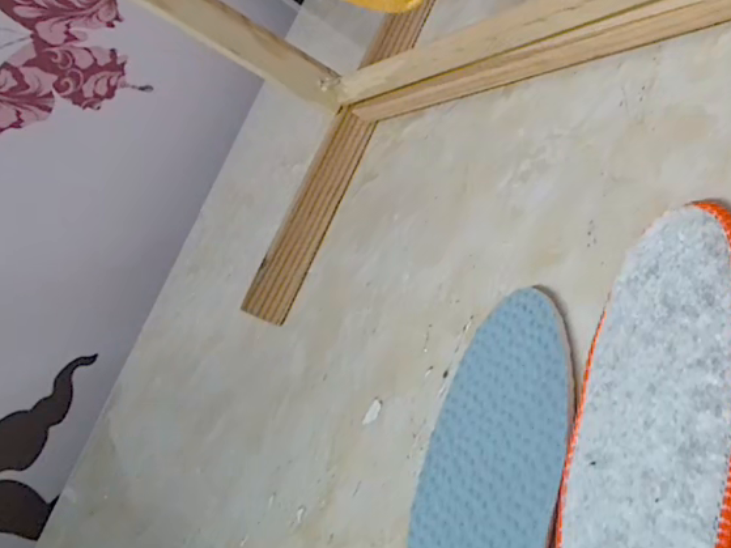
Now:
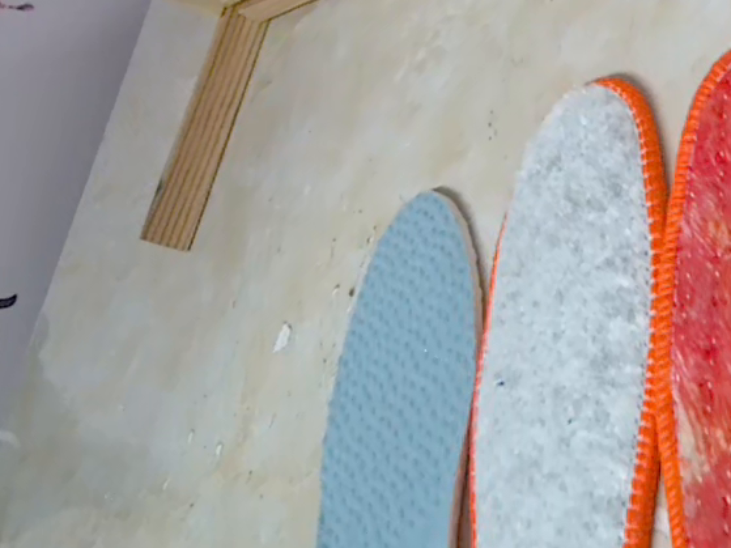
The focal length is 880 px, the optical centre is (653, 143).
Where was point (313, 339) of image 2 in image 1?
[404, 414]
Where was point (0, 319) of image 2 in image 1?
[79, 377]
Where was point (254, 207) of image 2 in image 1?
[351, 289]
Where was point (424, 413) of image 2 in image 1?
[513, 488]
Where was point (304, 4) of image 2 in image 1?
[414, 111]
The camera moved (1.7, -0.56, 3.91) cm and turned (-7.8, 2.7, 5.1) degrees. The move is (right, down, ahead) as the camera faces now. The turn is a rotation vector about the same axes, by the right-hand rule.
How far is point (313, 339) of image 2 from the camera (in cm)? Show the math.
Match in image 1: (404, 414)
Lens distortion: small, but non-square pixels can throw off triangulation
Depth ≈ 35.2 cm
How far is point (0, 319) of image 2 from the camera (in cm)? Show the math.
Match in image 1: (79, 377)
Lens distortion: small, but non-square pixels can throw off triangulation
Depth ≈ 71.7 cm
